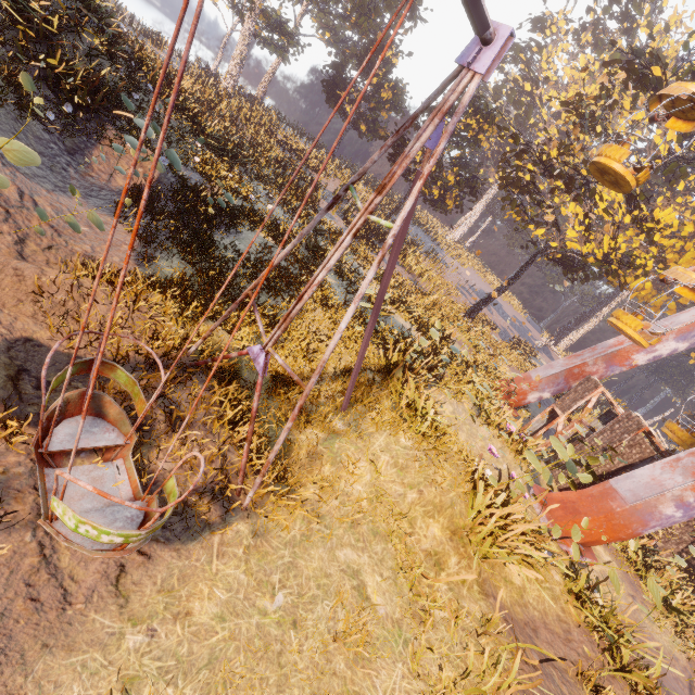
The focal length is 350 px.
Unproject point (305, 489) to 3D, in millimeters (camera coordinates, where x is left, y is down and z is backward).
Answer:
(745, 2527, -6195)

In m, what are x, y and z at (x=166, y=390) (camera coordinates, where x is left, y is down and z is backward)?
(2.84, 0.67, -5.46)

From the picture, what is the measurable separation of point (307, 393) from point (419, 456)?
4.20 meters

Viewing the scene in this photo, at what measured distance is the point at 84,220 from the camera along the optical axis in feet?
27.5

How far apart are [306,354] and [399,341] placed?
4.67 metres

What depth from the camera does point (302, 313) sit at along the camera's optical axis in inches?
444

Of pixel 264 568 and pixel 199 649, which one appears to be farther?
pixel 264 568

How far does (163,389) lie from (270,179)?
712 inches

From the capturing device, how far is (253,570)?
14.8ft

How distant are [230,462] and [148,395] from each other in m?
1.69

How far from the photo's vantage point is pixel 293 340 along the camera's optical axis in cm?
953

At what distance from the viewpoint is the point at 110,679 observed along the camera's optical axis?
10.1 ft

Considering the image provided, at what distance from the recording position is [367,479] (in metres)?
6.98

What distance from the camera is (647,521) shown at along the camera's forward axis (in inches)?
402

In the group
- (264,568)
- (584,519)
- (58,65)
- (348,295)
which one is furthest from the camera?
(348,295)

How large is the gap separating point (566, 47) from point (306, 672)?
197 feet

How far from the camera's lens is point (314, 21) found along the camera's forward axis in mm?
37562

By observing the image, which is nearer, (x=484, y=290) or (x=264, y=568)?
(x=264, y=568)

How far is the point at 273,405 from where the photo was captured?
788 cm

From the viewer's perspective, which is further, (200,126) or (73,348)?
(200,126)

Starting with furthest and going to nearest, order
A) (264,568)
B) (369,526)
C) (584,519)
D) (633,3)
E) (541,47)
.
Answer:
(541,47), (633,3), (584,519), (369,526), (264,568)

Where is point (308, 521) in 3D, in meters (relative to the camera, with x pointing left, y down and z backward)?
(0.59, 2.68, -5.34)

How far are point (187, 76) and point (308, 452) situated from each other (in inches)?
1250
